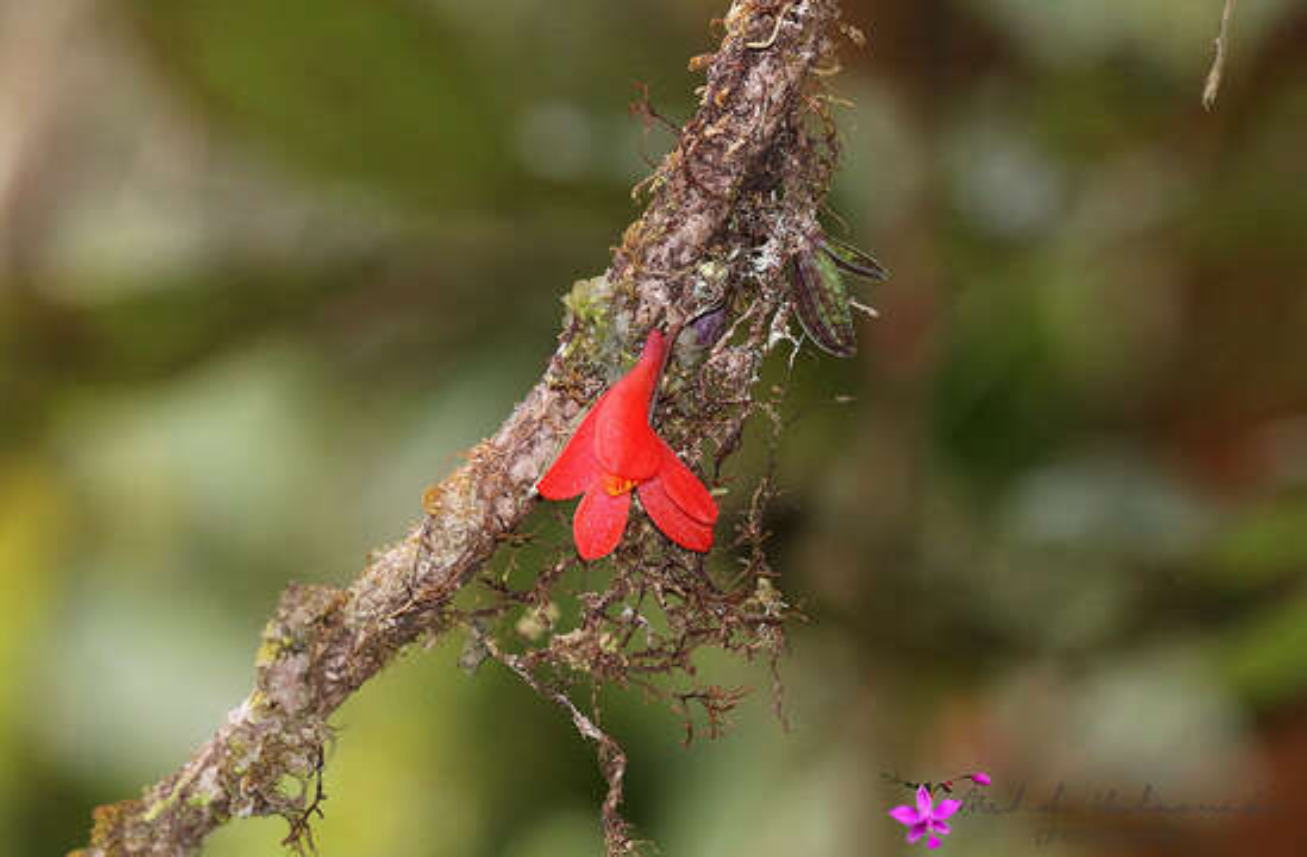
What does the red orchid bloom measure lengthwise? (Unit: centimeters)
3.2 cm
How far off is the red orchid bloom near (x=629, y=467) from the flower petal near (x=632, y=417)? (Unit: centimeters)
0.7 cm
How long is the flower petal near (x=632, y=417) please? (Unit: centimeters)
2.1 cm
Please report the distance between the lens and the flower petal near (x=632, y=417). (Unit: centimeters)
28.8 cm
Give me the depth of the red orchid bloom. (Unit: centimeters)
28.8 cm
